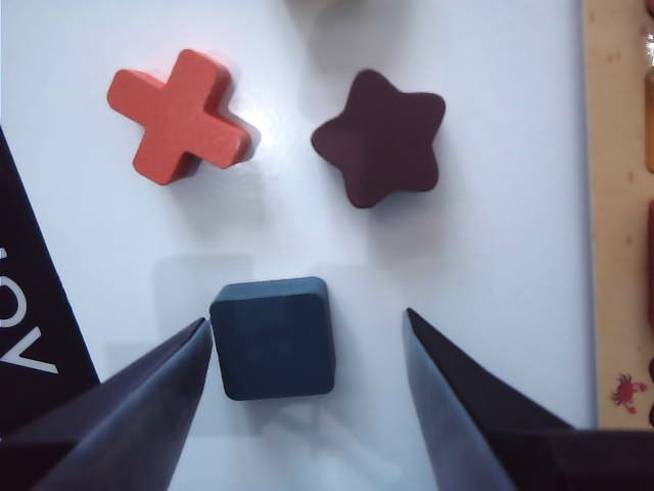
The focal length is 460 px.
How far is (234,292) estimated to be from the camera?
13.9 centimetres

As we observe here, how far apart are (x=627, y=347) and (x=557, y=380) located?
0.080 feet

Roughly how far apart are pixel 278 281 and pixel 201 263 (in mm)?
25

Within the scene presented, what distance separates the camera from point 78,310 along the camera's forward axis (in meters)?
0.153

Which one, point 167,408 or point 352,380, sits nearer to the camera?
point 167,408

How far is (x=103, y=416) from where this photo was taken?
0.237 feet

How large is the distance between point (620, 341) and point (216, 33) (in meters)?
0.143

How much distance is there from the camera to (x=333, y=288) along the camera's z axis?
146 millimetres

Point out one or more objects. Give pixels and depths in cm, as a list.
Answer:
- white tabletop (491, 308): 14.5 cm

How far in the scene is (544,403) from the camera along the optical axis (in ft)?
0.503

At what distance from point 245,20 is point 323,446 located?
0.138 meters

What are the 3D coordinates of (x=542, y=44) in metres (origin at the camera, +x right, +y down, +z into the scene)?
(0.055, -0.052, 0.122)

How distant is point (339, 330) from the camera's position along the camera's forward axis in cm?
15.1

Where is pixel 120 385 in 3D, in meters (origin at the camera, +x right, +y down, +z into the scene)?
(-0.038, 0.025, 0.083)

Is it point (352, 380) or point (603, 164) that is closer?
point (603, 164)

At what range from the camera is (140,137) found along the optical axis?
0.135 meters

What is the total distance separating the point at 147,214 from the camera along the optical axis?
0.465ft
